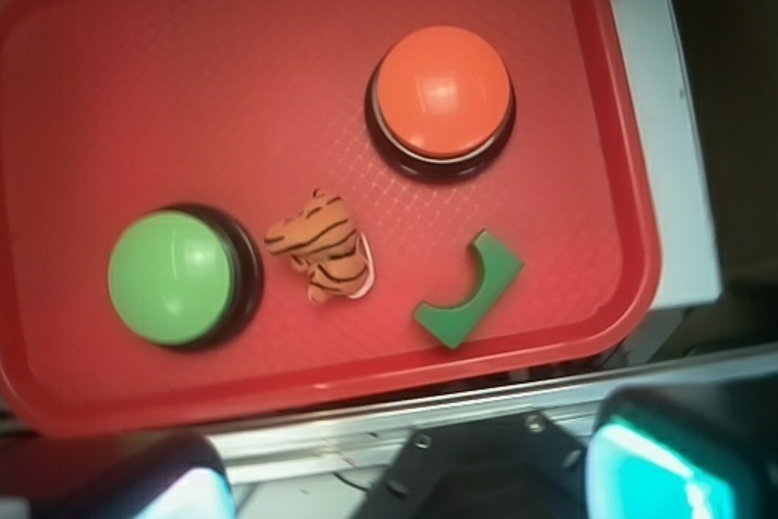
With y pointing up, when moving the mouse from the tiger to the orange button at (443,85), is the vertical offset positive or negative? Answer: positive
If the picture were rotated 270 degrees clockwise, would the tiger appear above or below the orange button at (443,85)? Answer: below
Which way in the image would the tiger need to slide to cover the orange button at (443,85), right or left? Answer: right
